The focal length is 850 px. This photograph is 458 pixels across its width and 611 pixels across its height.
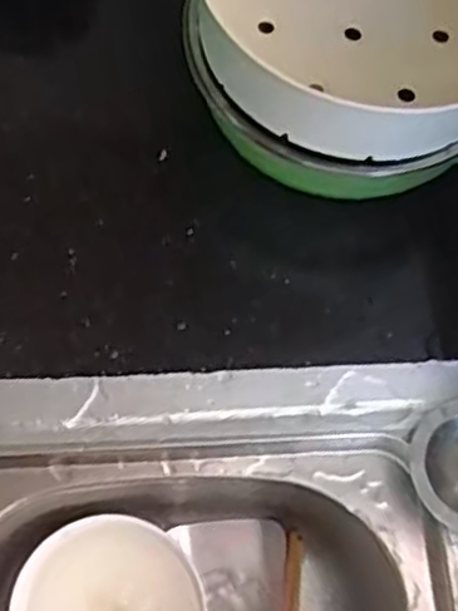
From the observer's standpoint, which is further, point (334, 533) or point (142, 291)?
point (334, 533)

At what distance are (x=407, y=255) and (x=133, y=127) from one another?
224mm

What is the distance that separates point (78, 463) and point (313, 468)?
0.160 meters

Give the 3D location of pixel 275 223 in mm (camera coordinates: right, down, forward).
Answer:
(34, -60, 627)

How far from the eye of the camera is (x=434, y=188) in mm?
609

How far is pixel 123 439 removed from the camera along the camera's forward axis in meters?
0.578

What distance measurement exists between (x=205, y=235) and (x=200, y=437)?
148mm

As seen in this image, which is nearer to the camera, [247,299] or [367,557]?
[247,299]

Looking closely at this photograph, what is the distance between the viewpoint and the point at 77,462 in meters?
0.577

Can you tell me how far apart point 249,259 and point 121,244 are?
94 mm

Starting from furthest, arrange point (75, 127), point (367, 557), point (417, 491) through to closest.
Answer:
1. point (367, 557)
2. point (75, 127)
3. point (417, 491)

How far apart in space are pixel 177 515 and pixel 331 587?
0.137 meters

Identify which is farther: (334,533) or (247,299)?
(334,533)

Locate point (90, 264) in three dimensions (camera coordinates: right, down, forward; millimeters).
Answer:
(-100, -30, 610)

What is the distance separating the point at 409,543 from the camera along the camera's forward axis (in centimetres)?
57.5

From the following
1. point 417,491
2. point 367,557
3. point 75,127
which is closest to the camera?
point 417,491

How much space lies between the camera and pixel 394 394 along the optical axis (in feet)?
1.947

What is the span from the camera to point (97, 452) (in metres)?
0.577

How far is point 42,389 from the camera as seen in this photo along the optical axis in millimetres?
582

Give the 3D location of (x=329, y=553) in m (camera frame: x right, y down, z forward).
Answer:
(0.081, 0.202, 0.708)

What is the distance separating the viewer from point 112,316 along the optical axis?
23.57 inches

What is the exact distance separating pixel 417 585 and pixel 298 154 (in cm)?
28.8

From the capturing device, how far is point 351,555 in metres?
0.706
